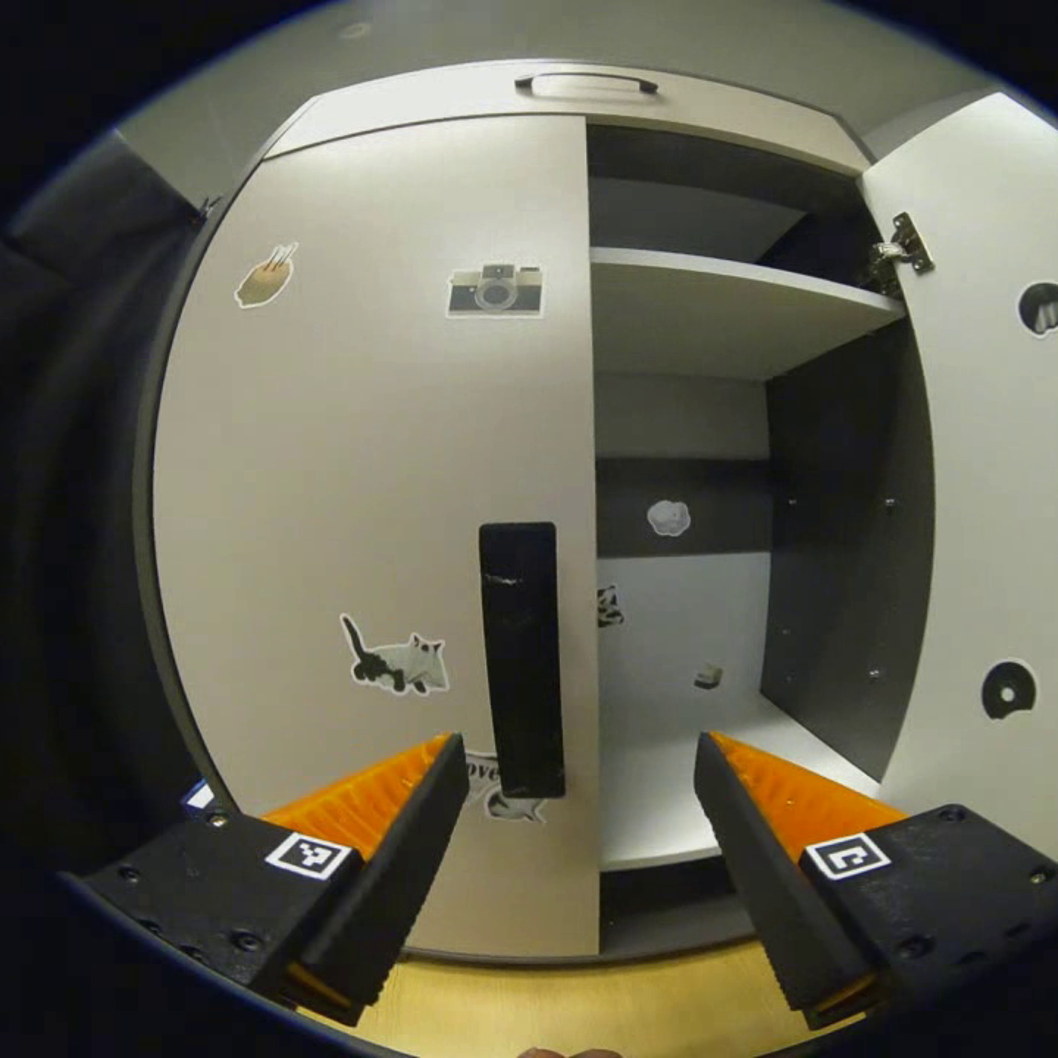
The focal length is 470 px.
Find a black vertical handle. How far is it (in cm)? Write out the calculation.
Pixel: (522, 661)
Edges: (487, 663), (559, 660)
Size in pixels = √((559 − 487)² + (663 − 660)²) = 72 px
Actual size ≈ 2.9 cm
Depth = focal length × actual size ÷ size in pixels = 470 × 2.9 ÷ 72 = 18.9 cm
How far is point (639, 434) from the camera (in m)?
0.545
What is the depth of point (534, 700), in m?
0.182
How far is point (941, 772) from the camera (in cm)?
23.6
